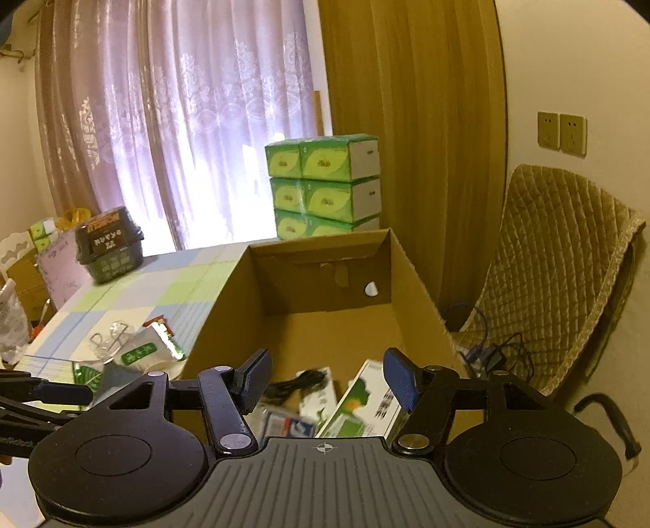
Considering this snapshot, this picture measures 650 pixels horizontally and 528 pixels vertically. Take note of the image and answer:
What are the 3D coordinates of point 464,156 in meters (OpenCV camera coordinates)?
(0.378, -0.335, 0.706)

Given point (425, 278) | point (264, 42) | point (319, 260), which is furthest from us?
point (264, 42)

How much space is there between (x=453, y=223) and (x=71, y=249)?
5.517 feet

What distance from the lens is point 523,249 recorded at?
619 mm

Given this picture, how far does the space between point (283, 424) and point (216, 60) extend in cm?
163.9

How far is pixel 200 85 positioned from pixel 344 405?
1623 millimetres

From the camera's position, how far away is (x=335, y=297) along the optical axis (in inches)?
18.52

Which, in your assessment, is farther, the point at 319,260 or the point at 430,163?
the point at 430,163

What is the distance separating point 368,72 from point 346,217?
0.380 meters

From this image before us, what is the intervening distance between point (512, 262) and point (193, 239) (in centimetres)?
158.0

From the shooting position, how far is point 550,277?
521 millimetres

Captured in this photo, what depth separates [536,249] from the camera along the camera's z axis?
571 mm

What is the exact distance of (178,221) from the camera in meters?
1.554

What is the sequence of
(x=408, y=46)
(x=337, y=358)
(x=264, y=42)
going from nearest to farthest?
(x=337, y=358)
(x=408, y=46)
(x=264, y=42)

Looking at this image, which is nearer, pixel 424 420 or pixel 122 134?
pixel 424 420

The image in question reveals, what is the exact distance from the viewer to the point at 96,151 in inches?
51.31

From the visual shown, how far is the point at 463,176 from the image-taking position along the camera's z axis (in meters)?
0.734

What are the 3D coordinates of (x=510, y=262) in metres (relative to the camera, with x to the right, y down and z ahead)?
(0.482, -0.049, 0.678)

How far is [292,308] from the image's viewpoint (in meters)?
0.482

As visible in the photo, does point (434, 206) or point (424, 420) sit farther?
point (434, 206)

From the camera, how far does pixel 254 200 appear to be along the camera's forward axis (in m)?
1.578

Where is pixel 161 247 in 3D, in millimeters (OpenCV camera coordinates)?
(-951, -198, 1595)

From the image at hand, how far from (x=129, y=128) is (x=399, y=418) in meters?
1.782
